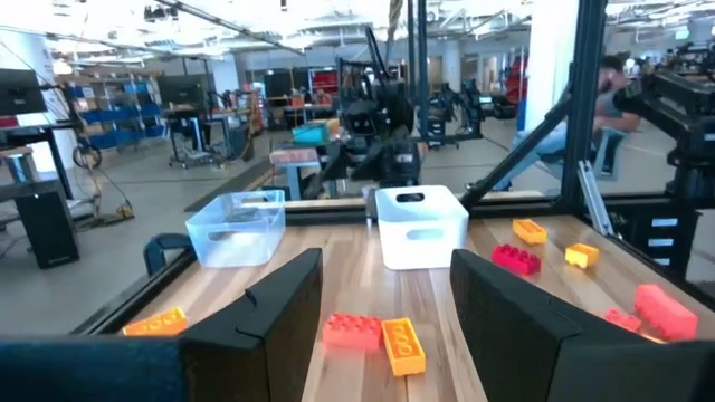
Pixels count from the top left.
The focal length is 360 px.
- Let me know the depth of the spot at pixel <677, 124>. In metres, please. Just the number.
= 0.687
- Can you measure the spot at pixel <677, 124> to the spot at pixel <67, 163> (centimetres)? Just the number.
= 477.7
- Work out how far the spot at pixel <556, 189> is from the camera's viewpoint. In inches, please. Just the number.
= 31.6
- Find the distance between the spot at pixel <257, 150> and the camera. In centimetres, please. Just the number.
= 460.6
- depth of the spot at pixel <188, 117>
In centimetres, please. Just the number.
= 451.9
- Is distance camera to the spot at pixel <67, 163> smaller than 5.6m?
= Yes
